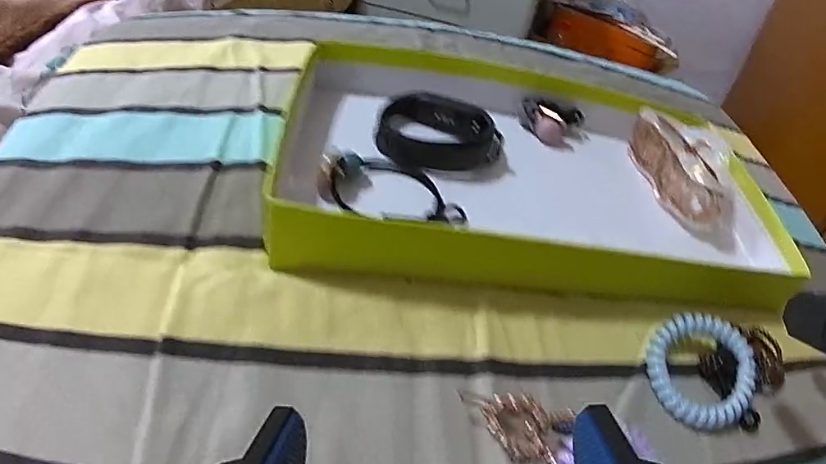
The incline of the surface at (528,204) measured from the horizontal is 0 degrees.
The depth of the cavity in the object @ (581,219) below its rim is 3 cm.
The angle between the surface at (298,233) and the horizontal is 90 degrees.
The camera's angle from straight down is 46 degrees.
